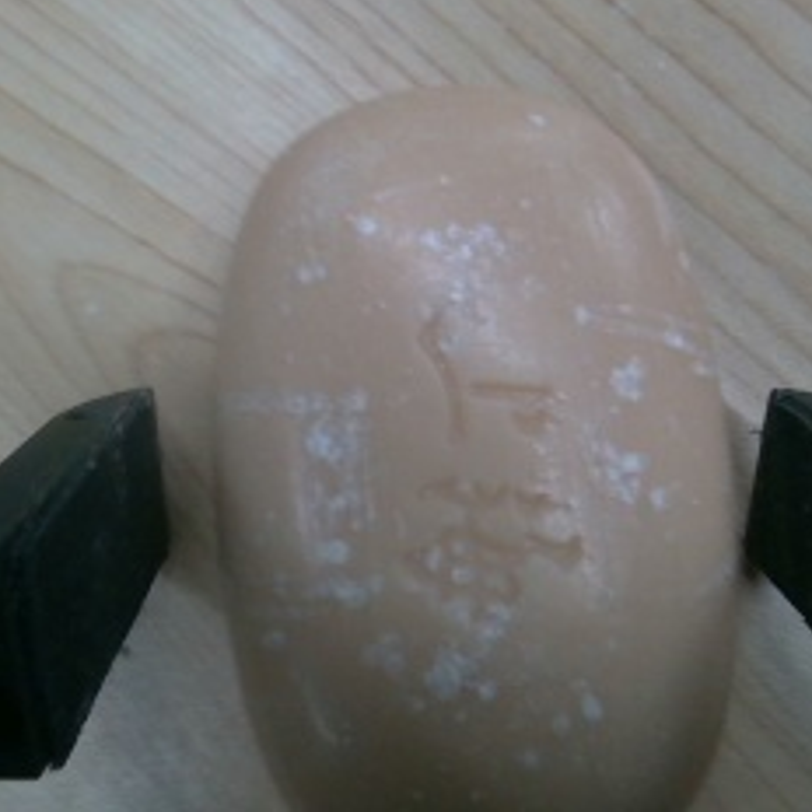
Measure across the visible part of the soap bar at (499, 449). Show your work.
Real span: about 4.8 cm
Endpoints: (218, 449), (726, 449)
Span in pixels = 726 - 218 = 508 px
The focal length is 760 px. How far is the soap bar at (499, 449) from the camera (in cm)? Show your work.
Depth = focal length * real span / span in pixels = 760 * 4.8 / 508 = 7.2 cm
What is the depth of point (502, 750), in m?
0.064
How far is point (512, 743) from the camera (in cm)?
6.4
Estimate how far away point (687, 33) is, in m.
0.112
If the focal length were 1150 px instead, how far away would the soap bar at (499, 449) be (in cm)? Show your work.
Depth = focal length * real span / span in pixels = 1150 * 4.8 / 508 = 10.9 cm
